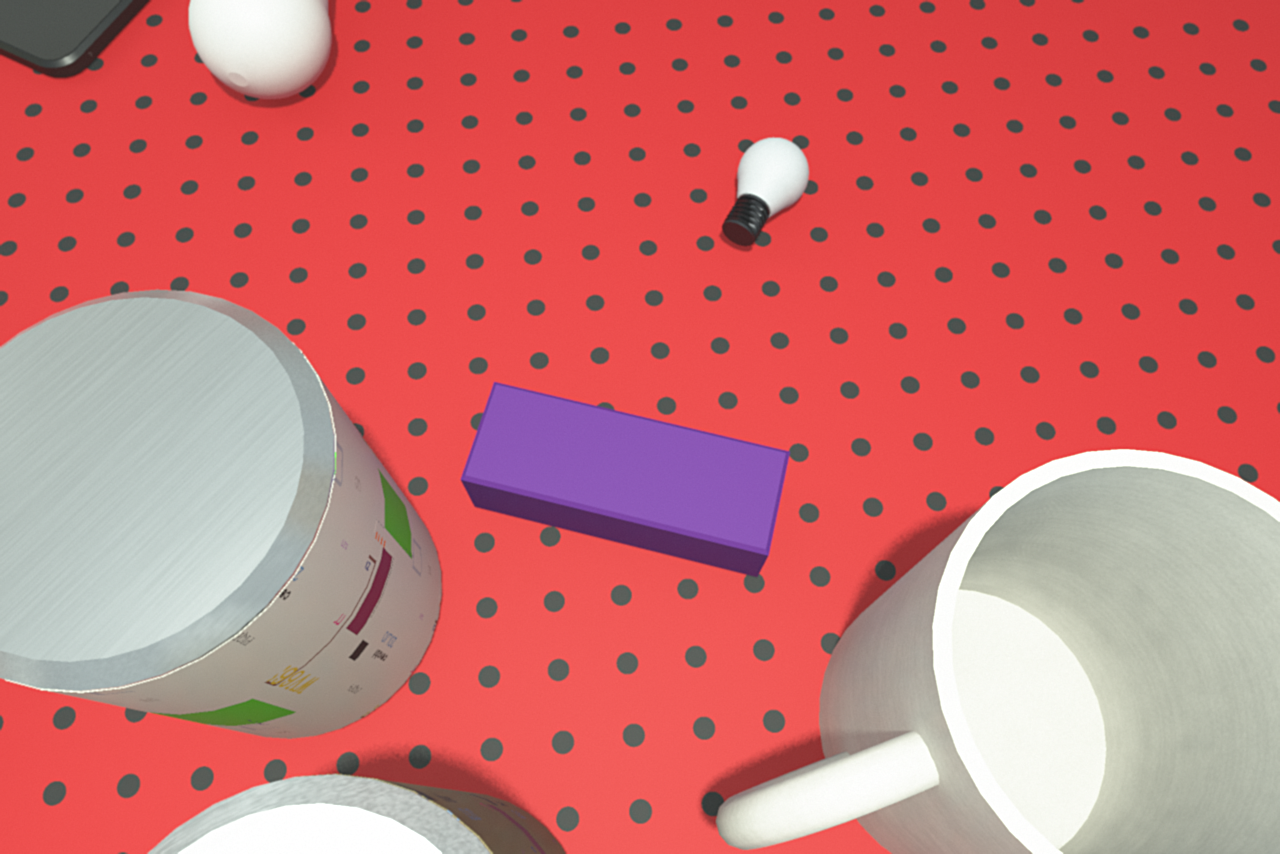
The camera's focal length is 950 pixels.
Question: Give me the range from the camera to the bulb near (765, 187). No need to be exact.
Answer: roughly 30cm

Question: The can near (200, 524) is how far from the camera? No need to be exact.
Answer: roughly 16cm

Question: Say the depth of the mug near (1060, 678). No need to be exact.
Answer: roughly 25cm

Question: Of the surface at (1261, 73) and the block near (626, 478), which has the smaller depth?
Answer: the block near (626, 478)

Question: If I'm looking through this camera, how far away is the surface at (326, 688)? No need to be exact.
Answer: roughly 21cm

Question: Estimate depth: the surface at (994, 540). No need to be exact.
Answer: roughly 21cm

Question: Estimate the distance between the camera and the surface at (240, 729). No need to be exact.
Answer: roughly 22cm

